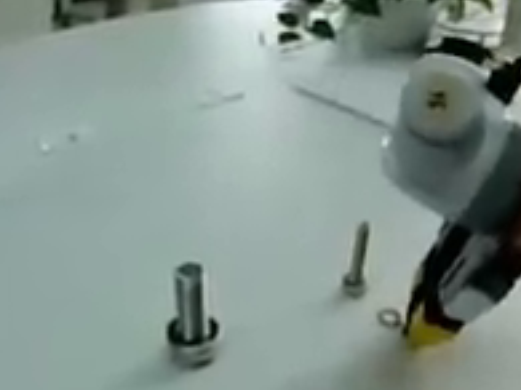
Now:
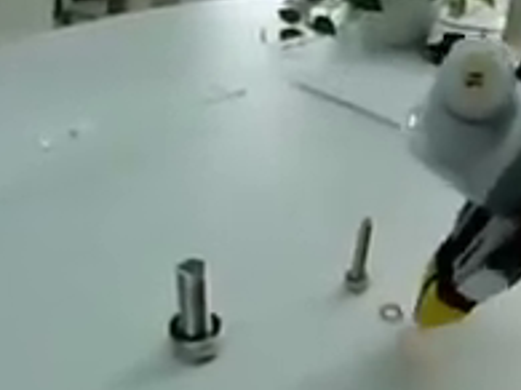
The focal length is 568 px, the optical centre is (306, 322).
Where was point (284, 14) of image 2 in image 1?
[283, 18]
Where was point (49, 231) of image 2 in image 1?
[47, 234]
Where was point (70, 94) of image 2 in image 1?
[69, 97]
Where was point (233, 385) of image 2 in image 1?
out of view
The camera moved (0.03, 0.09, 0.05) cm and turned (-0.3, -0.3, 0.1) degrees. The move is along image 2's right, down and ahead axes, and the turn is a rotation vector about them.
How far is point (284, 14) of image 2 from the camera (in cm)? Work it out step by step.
Match in image 1: (283, 18)
Lens distortion: too large to triangulate
Depth by eye ≈ 89.0 cm
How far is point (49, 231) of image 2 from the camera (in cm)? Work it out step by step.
Match in image 1: (47, 234)
Lens distortion: too large to triangulate
Depth by eye ≈ 46.4 cm
